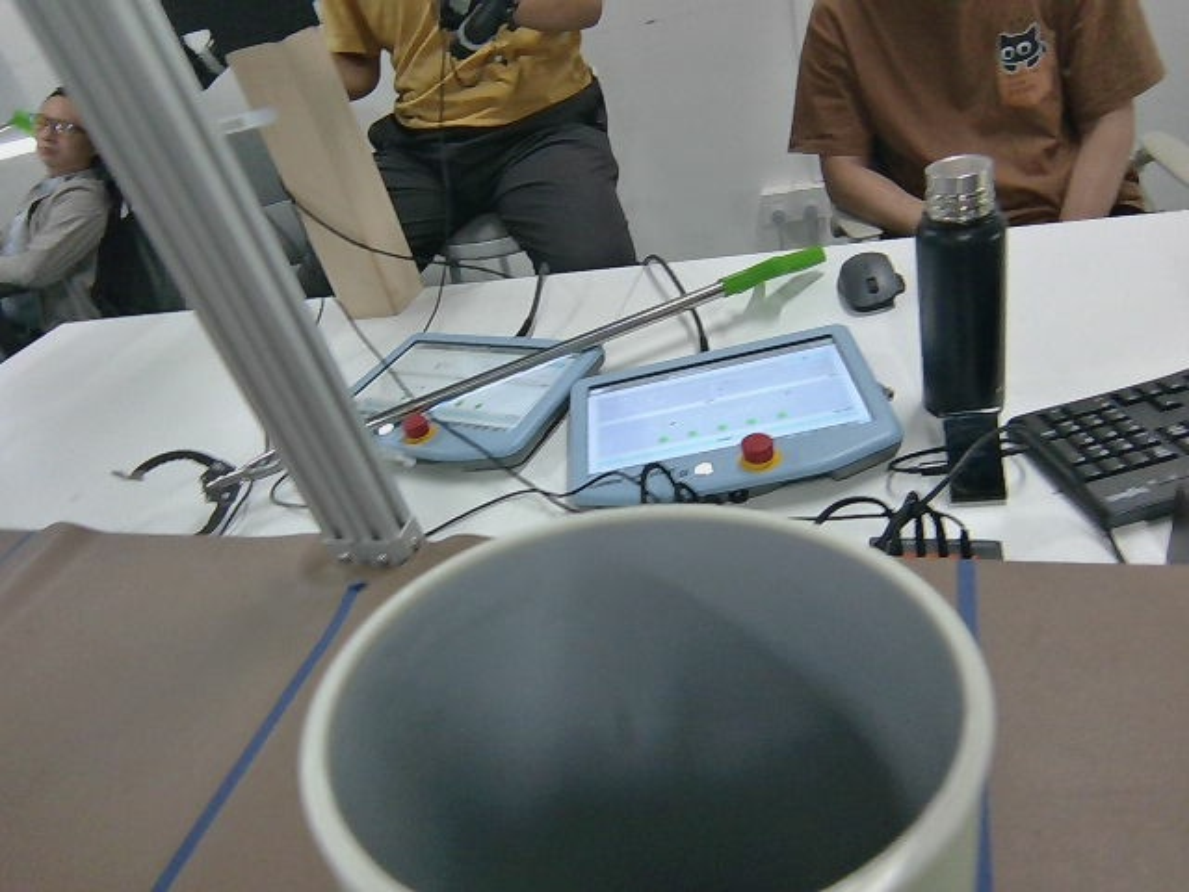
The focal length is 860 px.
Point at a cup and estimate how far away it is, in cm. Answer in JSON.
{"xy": [651, 697], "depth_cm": 16.2}
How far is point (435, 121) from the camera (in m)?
1.531
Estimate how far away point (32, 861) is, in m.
0.487
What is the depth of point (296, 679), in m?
0.557
